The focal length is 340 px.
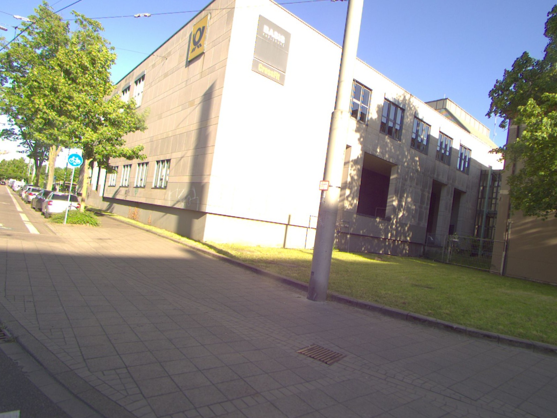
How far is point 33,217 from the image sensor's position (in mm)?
20588

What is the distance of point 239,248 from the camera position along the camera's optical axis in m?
14.9

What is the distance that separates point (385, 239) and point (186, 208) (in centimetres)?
1411

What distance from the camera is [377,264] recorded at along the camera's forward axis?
50.5ft

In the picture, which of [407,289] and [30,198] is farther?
[30,198]

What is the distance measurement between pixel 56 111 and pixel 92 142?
7.75 ft

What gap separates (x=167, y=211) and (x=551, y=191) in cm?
1806

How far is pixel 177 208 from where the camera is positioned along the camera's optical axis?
18382mm

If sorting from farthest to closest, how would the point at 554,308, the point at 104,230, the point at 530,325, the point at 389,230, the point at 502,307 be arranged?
the point at 389,230
the point at 104,230
the point at 554,308
the point at 502,307
the point at 530,325

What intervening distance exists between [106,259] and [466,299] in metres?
9.72

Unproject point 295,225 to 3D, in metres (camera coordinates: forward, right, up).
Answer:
(18.84, 0.93, -0.91)

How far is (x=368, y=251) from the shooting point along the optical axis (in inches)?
912

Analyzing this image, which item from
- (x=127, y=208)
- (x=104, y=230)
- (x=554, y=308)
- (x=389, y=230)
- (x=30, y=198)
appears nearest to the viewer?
(x=554, y=308)

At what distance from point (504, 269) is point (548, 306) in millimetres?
12084

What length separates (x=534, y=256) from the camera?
18936 mm

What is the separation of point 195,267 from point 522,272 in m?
19.3

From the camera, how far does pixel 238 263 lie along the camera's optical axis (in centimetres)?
1049

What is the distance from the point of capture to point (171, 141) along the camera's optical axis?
66.8 feet

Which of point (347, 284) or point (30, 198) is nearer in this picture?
point (347, 284)

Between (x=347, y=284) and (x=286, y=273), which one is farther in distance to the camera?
(x=286, y=273)

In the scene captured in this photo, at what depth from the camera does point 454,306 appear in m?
7.97

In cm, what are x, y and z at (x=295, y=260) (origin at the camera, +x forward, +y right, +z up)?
(1308, 67, -190)

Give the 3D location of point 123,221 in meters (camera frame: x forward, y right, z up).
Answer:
(22.30, -9.79, -0.79)
